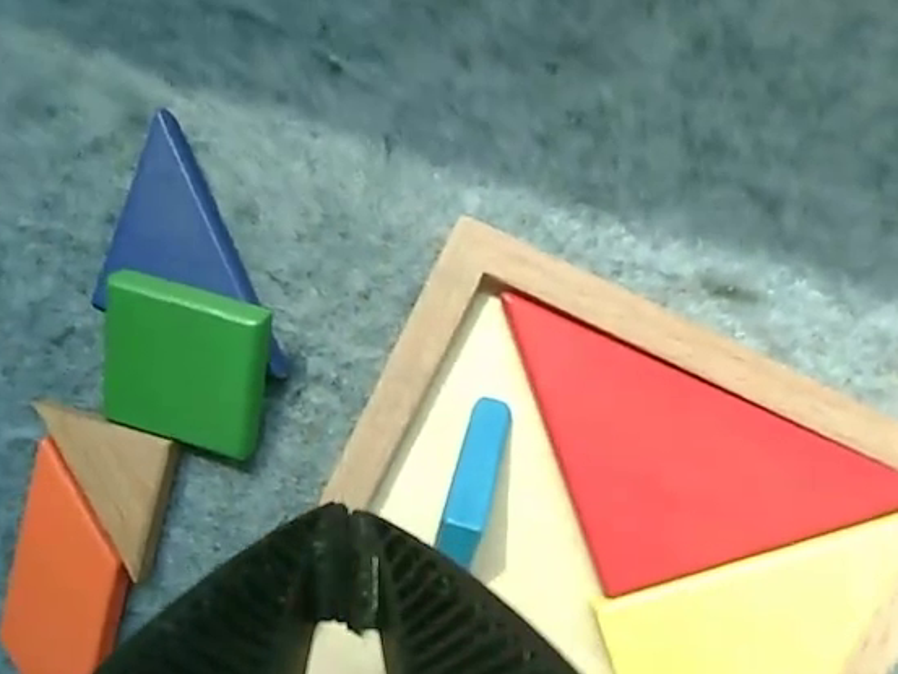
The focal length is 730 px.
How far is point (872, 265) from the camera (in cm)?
15.4
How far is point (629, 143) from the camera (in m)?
0.16
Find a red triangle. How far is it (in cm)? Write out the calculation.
Pixel: (671, 439)
Edges: (609, 593), (707, 382)
Apparent span = √((707 - 609)² + (593 - 382)²) = 233 px
Real span ≈ 4.8 cm
Depth = focal length × real span / apparent span = 730 × 4.8 / 233 = 15.0 cm
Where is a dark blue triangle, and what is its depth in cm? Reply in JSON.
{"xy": [176, 234], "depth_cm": 16.3}
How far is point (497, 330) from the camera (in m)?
0.16
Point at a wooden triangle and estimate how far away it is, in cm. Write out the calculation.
Pixel: (120, 476)
Edges: (84, 495), (172, 443)
Apparent span = √((172 - 84)² + (495 - 443)²) = 102 px
Real span ≈ 2.4 cm
Depth = focal length × real span / apparent span = 730 × 2.4 / 102 = 17.2 cm
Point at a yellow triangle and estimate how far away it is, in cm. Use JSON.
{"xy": [736, 650], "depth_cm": 15.0}
